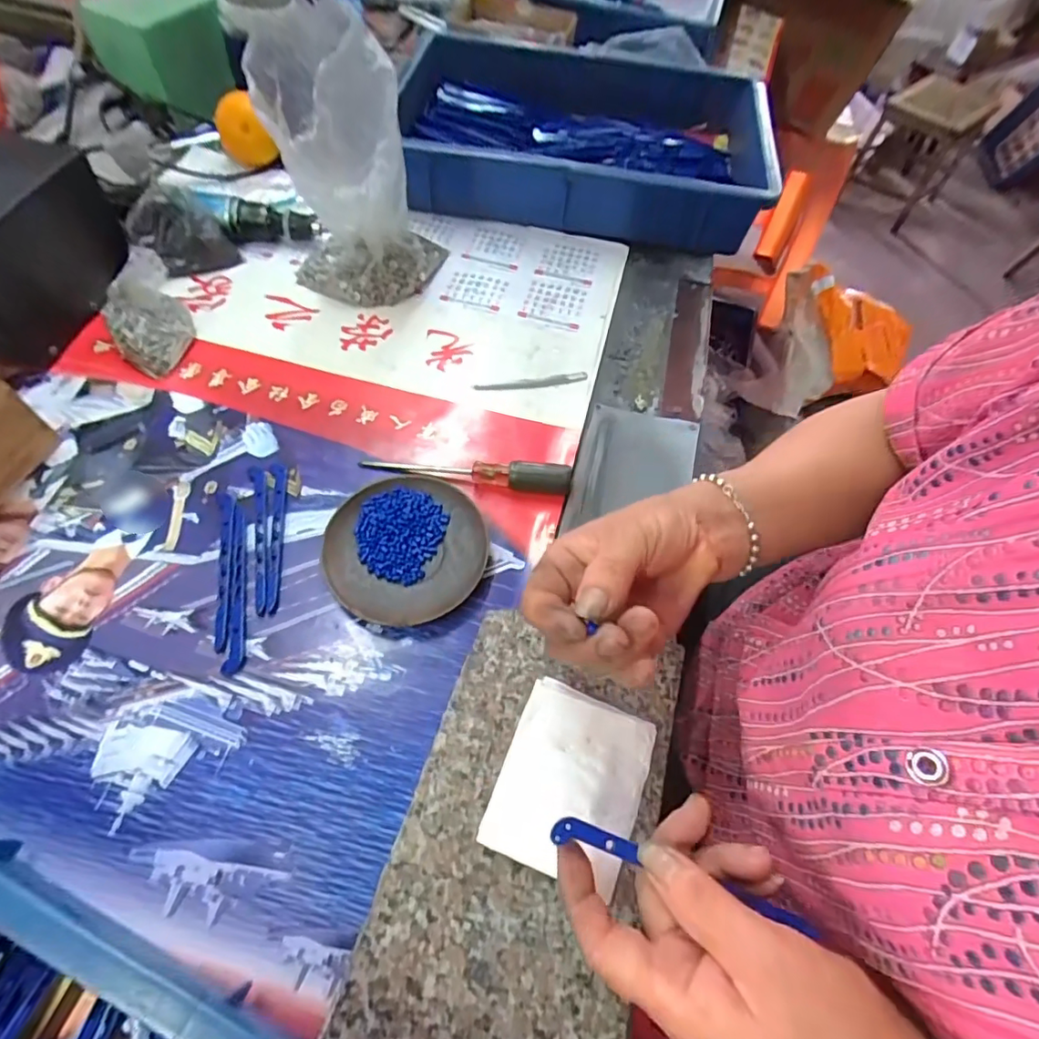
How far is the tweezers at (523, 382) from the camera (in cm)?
47.7
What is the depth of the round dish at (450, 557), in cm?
38.3
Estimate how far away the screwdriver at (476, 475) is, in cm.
41.2
